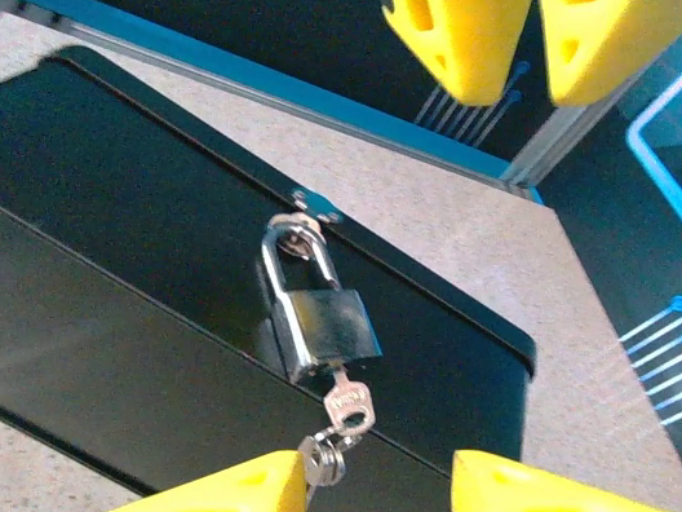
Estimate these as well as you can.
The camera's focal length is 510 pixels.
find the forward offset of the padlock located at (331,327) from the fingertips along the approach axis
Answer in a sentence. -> Measured along the approach axis, the fingertips are short of the padlock located at (331,327) by 7.4 cm.
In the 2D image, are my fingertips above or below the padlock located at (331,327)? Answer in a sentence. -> The fingertips appear below the padlock located at (331,327) in the 2D image.
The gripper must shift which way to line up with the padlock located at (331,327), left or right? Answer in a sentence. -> The padlock located at (331,327) is positioned to the gripper's left.
